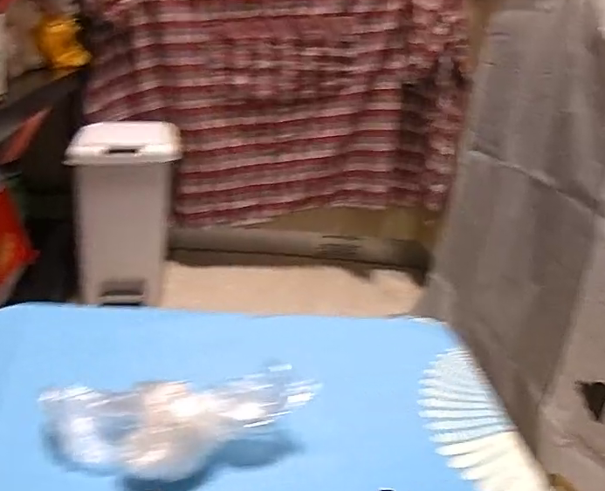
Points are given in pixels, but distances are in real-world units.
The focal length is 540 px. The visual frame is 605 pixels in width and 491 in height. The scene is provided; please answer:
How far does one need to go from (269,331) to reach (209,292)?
0.71 metres

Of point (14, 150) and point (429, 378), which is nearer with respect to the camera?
point (429, 378)

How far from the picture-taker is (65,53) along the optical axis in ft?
3.16

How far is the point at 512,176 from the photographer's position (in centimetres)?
93.5

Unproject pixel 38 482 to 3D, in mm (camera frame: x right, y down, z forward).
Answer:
(-163, 139, 278)

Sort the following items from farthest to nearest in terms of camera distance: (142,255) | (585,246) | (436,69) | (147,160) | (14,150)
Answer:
(436,69), (142,255), (147,160), (14,150), (585,246)

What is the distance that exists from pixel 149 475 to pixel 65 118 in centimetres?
95.5

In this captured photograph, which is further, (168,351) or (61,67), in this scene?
(61,67)

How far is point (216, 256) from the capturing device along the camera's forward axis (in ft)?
4.32

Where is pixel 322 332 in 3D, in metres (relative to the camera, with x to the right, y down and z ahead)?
(0.019, 0.080, 0.491)

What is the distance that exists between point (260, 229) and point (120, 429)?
1.03 metres

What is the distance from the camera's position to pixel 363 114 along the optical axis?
3.869 ft

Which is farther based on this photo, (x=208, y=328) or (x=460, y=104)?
(x=460, y=104)

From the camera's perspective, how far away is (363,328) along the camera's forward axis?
1.673 ft

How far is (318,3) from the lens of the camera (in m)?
1.07

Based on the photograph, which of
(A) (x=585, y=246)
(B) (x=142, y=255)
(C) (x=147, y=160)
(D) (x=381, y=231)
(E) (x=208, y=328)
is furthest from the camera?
(D) (x=381, y=231)

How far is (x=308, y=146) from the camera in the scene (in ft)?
3.90

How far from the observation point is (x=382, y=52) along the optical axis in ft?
3.70

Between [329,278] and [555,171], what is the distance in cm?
66.6

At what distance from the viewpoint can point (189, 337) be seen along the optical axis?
45.0 centimetres

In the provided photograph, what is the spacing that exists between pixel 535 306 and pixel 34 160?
101.8 cm

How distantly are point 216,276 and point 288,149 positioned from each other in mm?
336

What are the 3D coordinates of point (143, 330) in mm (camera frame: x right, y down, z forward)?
(-139, 71, 451)
